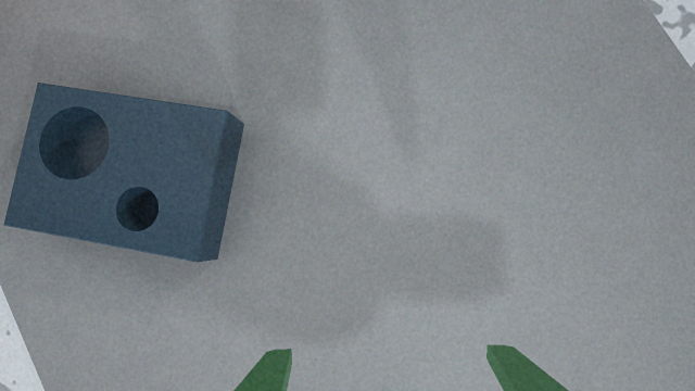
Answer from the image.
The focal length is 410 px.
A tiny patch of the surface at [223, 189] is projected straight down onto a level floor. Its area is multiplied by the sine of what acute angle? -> Approx. 0 deg
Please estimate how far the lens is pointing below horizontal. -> Approx. 83 deg
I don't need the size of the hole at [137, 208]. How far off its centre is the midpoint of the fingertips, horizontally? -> Approx. 0.093 m
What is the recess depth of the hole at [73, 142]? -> Approx. 0.010 m
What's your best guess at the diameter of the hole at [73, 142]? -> Approx. 0.026 m
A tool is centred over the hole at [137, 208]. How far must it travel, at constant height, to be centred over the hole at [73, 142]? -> Approx. 0.034 m
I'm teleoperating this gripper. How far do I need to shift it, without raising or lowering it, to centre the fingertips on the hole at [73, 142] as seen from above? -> Approx. 0.125 m
